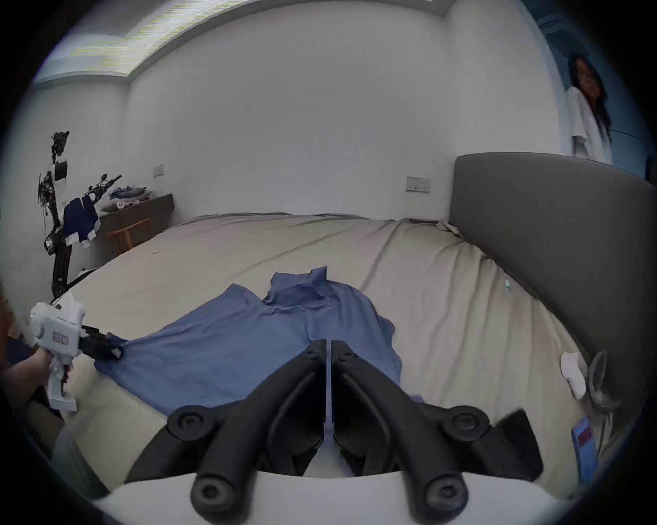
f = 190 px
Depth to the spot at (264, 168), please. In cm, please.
119.1 centimeters
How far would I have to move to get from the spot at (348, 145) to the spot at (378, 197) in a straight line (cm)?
38.9 centimeters
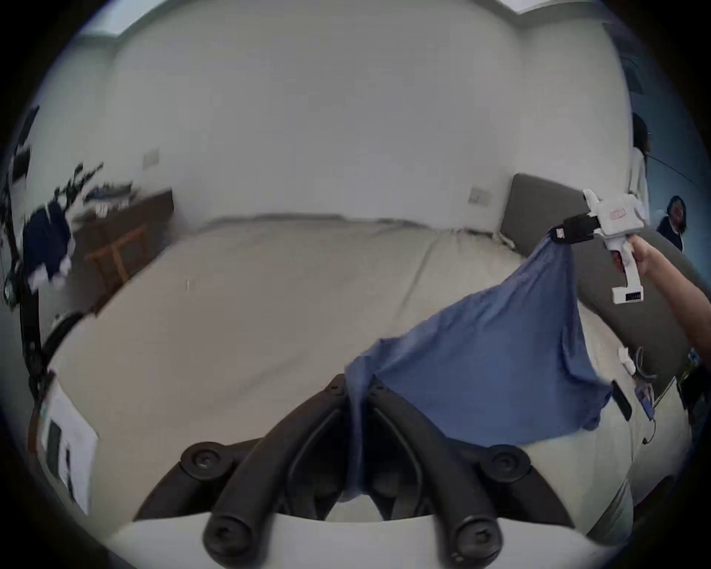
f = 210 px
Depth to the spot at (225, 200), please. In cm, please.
103.4 centimeters
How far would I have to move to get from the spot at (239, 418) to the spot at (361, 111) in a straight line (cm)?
128.7 centimeters
